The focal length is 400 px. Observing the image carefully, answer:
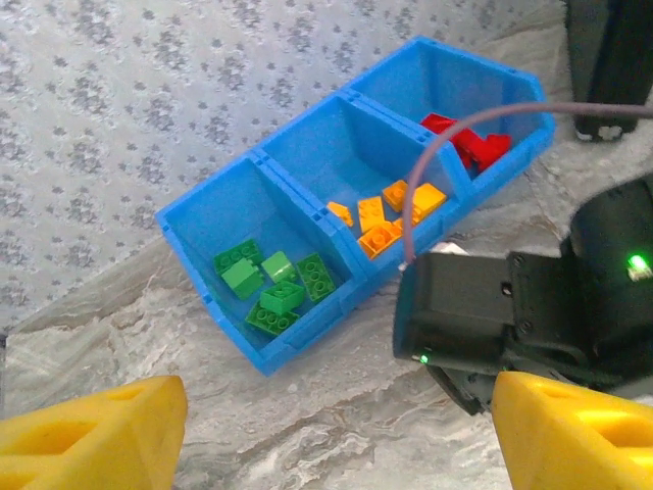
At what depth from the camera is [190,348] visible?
0.514 metres

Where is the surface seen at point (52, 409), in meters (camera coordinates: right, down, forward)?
(-0.051, 0.030, 0.073)

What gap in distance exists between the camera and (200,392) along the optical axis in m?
0.474

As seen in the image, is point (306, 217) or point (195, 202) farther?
point (195, 202)

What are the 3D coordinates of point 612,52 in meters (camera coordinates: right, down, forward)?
(0.301, -0.207, 0.424)

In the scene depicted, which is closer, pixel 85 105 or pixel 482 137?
pixel 85 105

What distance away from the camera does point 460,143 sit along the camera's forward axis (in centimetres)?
52.9

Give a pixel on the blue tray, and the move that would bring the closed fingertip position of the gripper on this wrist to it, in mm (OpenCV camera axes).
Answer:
(298, 345), offset (-38, 75, 350)

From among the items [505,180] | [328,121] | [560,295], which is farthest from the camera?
[328,121]

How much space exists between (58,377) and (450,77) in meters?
0.688

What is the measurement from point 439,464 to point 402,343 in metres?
0.221

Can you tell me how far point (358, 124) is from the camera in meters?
0.554

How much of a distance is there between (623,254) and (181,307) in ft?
1.714

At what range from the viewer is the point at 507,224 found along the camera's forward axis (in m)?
0.495

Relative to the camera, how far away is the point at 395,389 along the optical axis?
417mm

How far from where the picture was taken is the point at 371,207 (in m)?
0.538

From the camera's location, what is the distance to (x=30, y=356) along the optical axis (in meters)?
0.579

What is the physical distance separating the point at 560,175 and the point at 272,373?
1.442 feet
